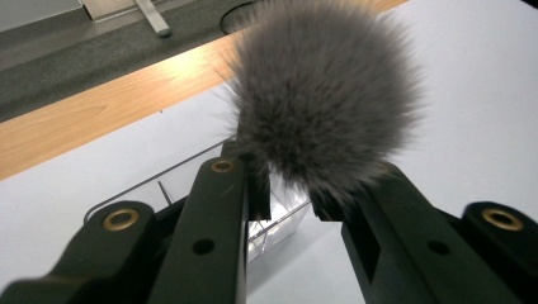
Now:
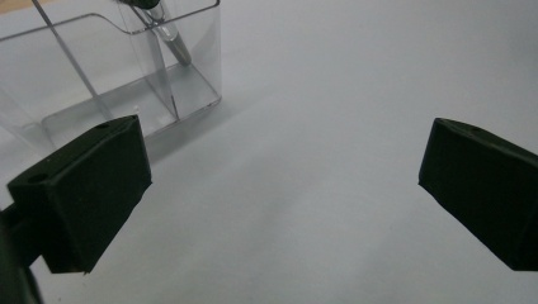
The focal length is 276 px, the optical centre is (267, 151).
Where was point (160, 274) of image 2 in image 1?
out of view
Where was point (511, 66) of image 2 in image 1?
out of view
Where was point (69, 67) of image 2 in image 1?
hidden
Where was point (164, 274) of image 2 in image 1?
out of view
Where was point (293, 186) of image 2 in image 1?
out of view
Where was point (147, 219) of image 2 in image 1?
out of view
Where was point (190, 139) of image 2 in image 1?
[273, 273]
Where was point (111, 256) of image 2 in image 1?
out of view
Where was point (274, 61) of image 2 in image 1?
hidden
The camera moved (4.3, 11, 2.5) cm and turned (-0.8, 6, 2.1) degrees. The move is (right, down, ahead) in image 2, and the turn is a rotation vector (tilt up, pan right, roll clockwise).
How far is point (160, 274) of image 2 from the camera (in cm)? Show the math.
In image 1: out of view, so can't triangulate
Estimated depth ~ 15.9 cm
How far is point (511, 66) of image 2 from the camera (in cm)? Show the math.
In image 1: out of view, so can't triangulate
Estimated depth ~ 29.7 cm
